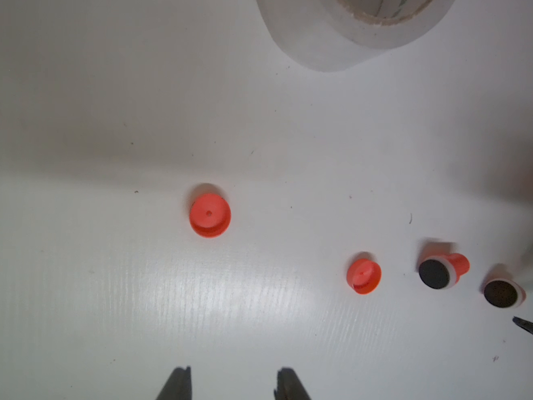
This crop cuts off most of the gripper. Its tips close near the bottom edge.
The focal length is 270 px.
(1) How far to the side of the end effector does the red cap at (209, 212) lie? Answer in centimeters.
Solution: Just about 1.6 centimeters to the left.
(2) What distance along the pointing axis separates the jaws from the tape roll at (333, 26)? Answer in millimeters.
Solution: Approx. 85 millimeters.
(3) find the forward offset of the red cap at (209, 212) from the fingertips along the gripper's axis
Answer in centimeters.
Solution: 9.6 centimeters along the approach axis.
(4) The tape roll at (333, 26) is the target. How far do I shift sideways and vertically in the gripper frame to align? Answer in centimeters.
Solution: You'd move 4.5 centimeters to the right and 10.9 centimeters up.
